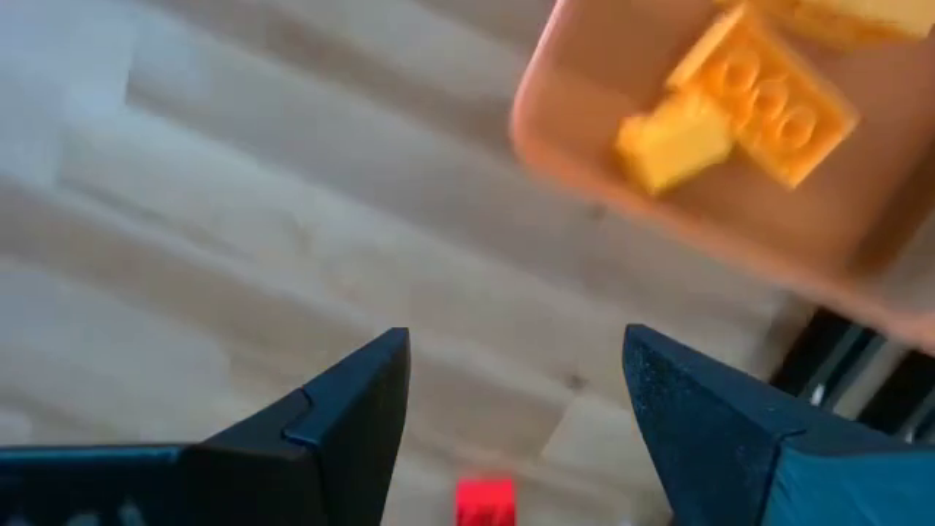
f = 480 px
**Would denying that the yellow block located at x=794, y=117 is to the right of the small red block located at x=485, y=496 be a mistake?**
yes

**Which side of the yellow block located at x=794, y=117, right or left, should a spoon go if it must sit between the yellow block located at x=794, y=117 and the small red block located at x=485, y=496 in the picture?**
left

